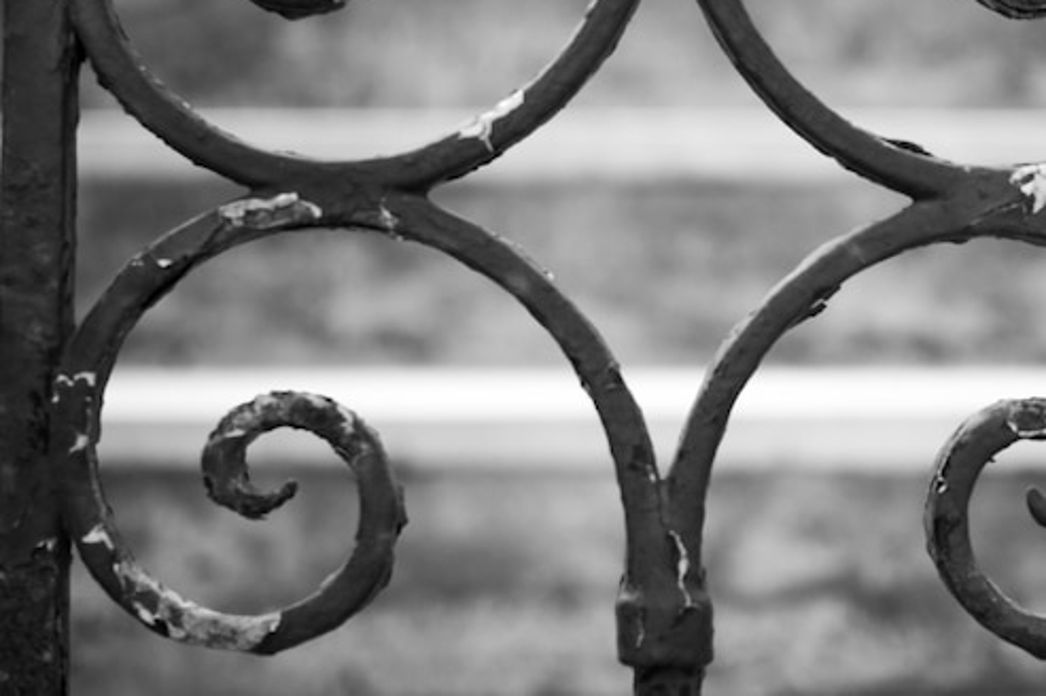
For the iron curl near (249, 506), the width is 73 millimetres.
